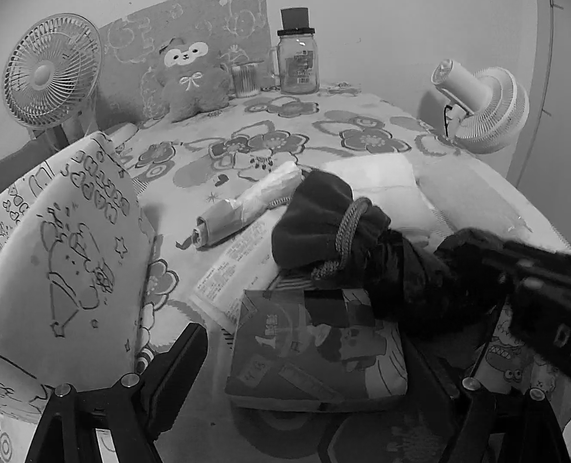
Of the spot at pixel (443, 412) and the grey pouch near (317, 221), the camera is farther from the grey pouch near (317, 221).
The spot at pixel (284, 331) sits eleven centimetres from the camera.
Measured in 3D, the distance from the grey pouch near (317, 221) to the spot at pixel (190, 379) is nine centimetres.
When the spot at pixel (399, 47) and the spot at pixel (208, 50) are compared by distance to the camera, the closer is the spot at pixel (208, 50).
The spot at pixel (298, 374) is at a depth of nine centimetres.
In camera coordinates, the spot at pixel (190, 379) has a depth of nine centimetres.
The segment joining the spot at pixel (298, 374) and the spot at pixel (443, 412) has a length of six centimetres.
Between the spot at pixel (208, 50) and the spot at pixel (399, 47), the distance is fifty-one centimetres.
